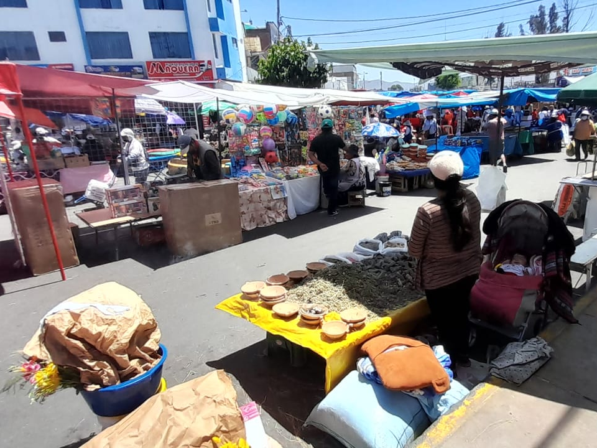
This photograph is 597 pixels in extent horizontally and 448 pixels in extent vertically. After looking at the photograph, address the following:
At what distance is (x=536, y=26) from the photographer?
62.2 m

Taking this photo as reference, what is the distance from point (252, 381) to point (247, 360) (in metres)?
0.34

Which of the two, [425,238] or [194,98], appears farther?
[194,98]

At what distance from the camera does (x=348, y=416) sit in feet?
8.96

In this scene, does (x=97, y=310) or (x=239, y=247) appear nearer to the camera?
(x=97, y=310)

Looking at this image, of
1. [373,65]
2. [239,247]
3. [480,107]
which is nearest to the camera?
[373,65]

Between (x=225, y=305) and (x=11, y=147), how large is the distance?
1305 centimetres

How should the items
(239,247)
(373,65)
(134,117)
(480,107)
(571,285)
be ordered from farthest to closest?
(480,107) > (134,117) > (239,247) > (373,65) > (571,285)

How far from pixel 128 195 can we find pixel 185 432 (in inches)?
259

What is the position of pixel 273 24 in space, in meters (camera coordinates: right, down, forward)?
(-2.61, -23.16, 49.66)

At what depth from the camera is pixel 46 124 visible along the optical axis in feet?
33.8

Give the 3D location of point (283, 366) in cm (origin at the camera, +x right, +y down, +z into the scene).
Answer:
(-12, 129, 385)

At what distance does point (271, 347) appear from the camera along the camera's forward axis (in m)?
3.97

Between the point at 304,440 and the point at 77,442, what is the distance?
1619 mm

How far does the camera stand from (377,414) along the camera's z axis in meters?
2.69

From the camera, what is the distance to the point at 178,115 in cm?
1673

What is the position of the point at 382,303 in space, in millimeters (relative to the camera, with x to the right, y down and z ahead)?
(772, 725, 3765)

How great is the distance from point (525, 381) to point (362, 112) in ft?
37.1

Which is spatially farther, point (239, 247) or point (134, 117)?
point (134, 117)

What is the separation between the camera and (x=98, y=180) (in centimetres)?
1207

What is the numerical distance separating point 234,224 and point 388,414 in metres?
5.08

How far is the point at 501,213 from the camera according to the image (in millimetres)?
3976

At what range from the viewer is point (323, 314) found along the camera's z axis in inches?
140
